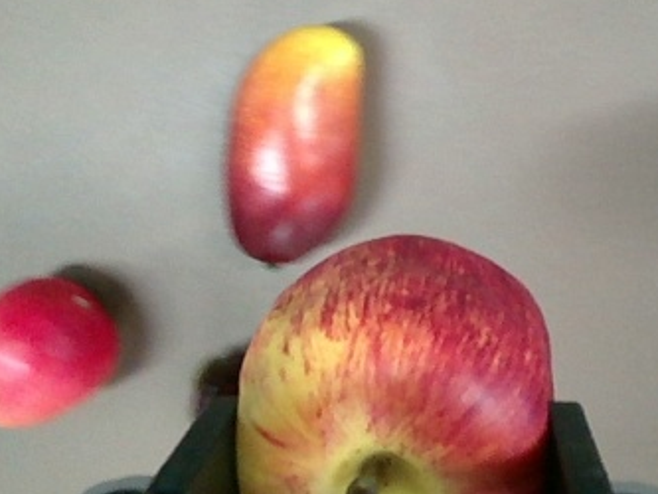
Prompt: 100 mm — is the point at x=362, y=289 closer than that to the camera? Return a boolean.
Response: false

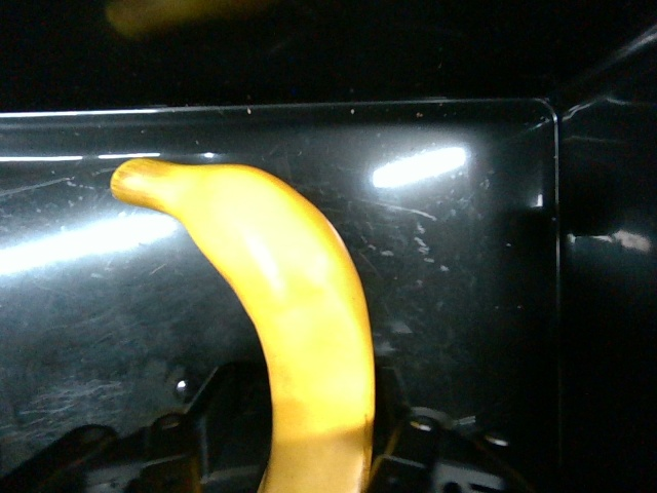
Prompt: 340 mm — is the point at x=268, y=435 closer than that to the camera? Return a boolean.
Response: true

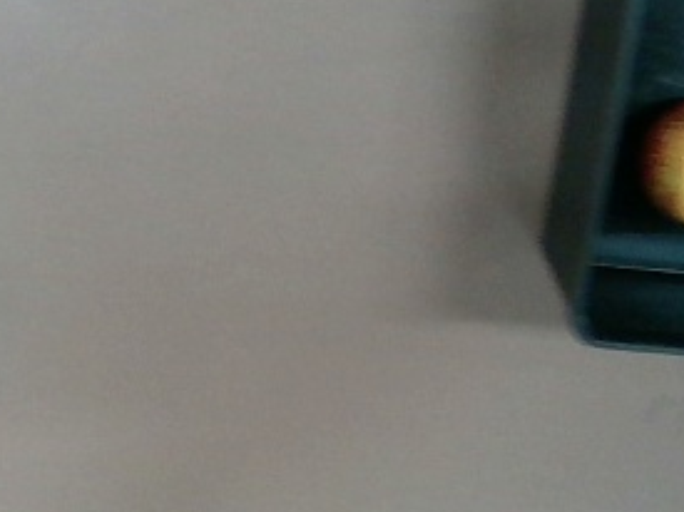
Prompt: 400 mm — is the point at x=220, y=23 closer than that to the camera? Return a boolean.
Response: false

